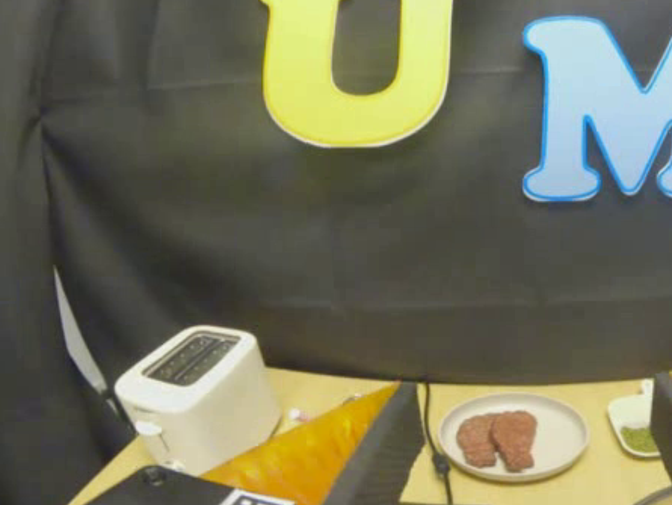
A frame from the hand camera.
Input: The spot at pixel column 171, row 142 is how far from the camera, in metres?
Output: 0.833 metres from the camera.
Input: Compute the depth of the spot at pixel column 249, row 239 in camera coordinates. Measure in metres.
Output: Depth: 0.842 metres.
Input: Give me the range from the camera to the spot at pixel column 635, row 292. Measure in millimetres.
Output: Roughly 670 millimetres.
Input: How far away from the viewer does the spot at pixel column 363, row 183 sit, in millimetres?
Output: Around 753 millimetres.
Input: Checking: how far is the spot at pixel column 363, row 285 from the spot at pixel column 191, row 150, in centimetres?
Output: Best guess: 40.0 centimetres.
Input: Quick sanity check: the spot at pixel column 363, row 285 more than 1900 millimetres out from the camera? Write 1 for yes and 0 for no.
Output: 0
